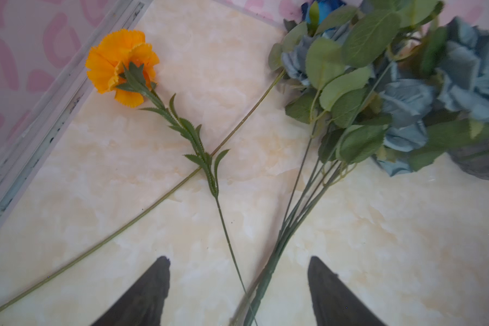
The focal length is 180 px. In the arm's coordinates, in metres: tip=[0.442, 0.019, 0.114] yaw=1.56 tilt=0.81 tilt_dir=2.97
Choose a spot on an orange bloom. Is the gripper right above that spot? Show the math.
Orange bloom: at (120, 64)
Spot straight below the gripper: (218, 248)
Gap right in the picture ~ -0.101 m
Gap up in the picture ~ 0.156 m
Picture right, in the arm's axes = (cos(yaw), sin(yaw)) = (cos(1.56), sin(1.56)) = (0.011, 1.000)
Picture up, in the arm's axes = (-sin(yaw), cos(yaw)) = (-1.000, 0.011)
Move = gap right * picture right + gap up * picture up = -0.101 * (0.011, 1.000) + 0.156 * (-1.000, 0.011) = (-0.157, -0.099) m
Target = tip + move = (0.442, 0.019) + (-0.157, -0.099) = (0.285, -0.080) m
Length of the move = sqrt((-0.157)**2 + (-0.099)**2) = 0.186 m
Lined up (within 0.02 m)? 0.186 >= 0.02, so no
